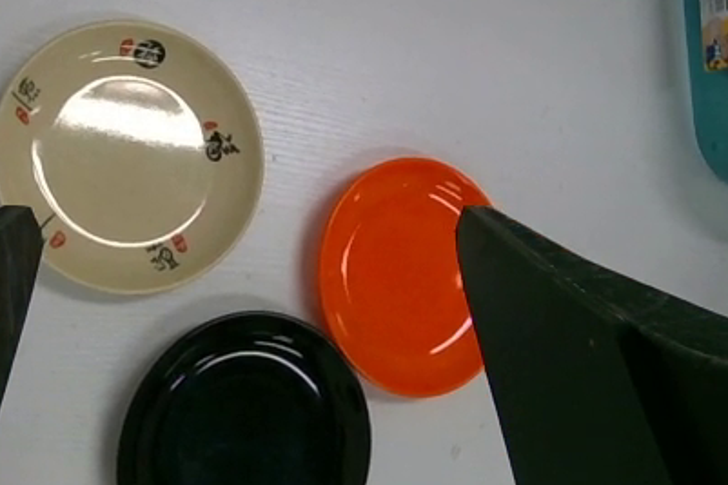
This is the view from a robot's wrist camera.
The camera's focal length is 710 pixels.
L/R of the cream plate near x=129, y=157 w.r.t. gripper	left
